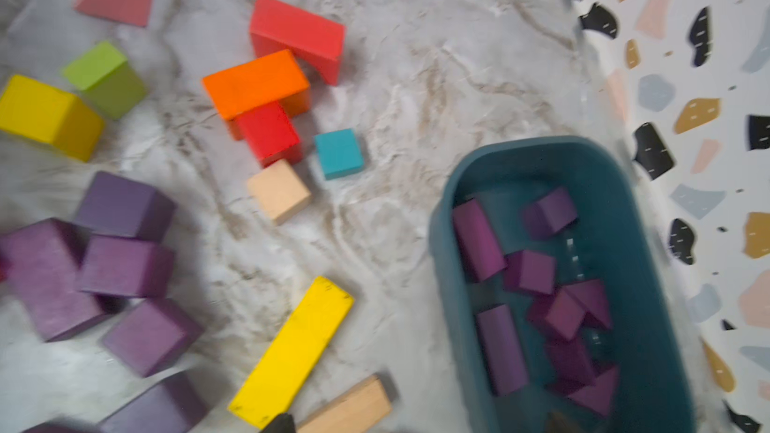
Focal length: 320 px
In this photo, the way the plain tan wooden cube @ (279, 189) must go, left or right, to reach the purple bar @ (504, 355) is right.
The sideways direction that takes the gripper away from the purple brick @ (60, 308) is right.
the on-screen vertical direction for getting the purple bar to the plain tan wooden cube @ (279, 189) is up
